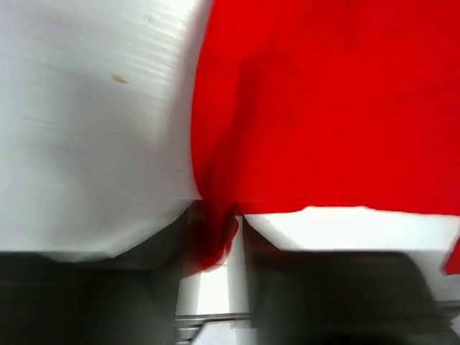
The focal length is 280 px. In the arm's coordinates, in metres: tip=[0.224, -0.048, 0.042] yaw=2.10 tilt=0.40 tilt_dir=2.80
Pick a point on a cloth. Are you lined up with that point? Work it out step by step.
Cloth: at (326, 100)
Where the gripper would land: (199, 171)
Gap right in the image ≈ 0.080 m
Gap up in the image ≈ 0.038 m
Image right, in the arm's axes = (cos(yaw), sin(yaw)) = (cos(2.10), sin(2.10)) = (-0.505, 0.863)
Image up, in the arm's axes = (-sin(yaw), cos(yaw)) = (-0.863, -0.505)
Move = gap right × image right + gap up × image up = 0.080 × (-0.505, 0.863) + 0.038 × (-0.863, -0.505) = (-0.073, 0.050) m
New position = tip + move = (0.224, -0.048) + (-0.073, 0.050) = (0.151, 0.002) m
Length of the move = √((-0.073)² + 0.050²) = 0.088 m
Lined up (within 0.02 m)? 0.088 ≥ 0.02, so no
